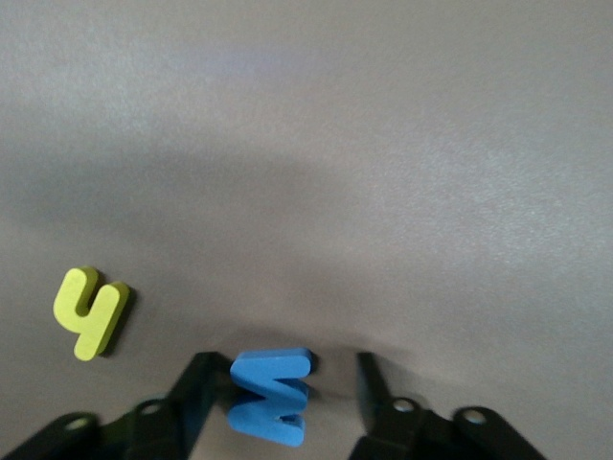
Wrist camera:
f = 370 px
Compute the norm of the vector from point (529, 252) to point (535, 365).
[A] 1 cm
[B] 2 cm
[C] 5 cm
[D] 3 cm
Answer:
[C] 5 cm
Compute the norm of the vector from point (332, 41) to point (45, 103).
[A] 8 cm
[B] 12 cm
[C] 17 cm
[D] 5 cm
Answer:
[B] 12 cm
Compute the norm of the vector from point (316, 51) to point (379, 337).
[A] 6 cm
[B] 1 cm
[C] 12 cm
[D] 3 cm
Answer:
[C] 12 cm
Looking at this photo, what's the depth of point (379, 337)?
[A] 24 cm
[B] 15 cm
Answer:
[B] 15 cm
